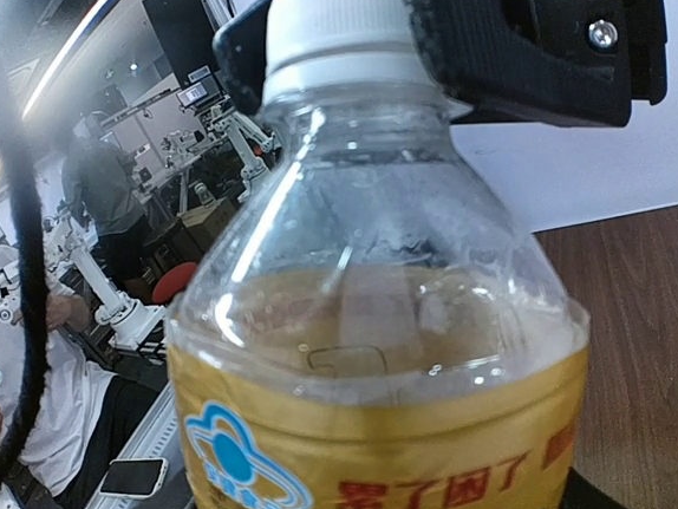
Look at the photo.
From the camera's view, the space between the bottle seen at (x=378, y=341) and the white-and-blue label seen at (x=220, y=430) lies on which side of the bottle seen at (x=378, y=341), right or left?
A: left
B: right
A
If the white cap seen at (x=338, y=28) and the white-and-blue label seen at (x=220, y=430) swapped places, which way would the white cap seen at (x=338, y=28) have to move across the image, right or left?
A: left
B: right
A
